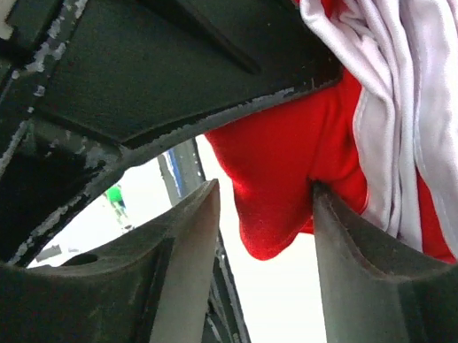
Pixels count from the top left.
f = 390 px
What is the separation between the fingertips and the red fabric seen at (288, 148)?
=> 1.4 in away.
